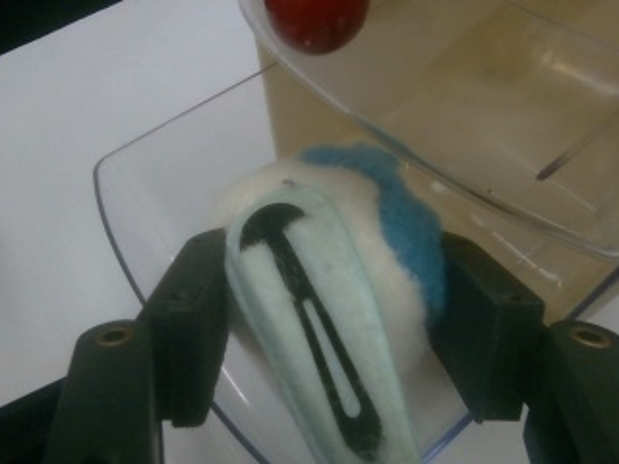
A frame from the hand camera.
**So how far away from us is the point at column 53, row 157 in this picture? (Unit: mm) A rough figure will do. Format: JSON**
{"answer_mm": 245}

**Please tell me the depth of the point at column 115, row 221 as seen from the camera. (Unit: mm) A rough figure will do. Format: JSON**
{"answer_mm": 218}

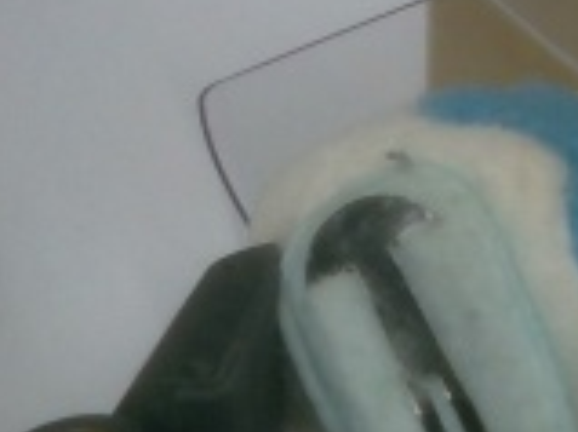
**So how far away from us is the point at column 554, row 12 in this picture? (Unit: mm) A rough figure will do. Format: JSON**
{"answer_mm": 146}

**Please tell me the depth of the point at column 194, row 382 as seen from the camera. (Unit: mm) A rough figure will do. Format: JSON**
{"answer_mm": 71}

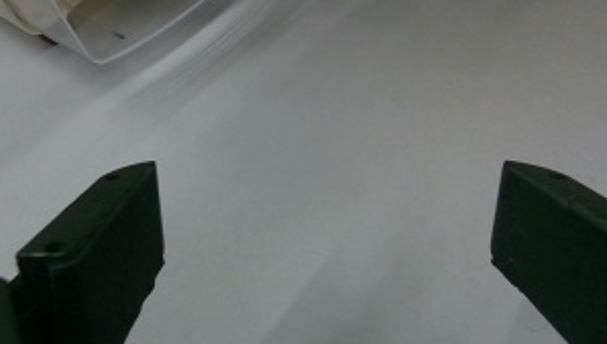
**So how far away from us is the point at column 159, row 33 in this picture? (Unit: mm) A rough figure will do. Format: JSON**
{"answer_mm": 247}

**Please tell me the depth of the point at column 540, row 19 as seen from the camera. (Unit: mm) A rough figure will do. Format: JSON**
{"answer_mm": 219}

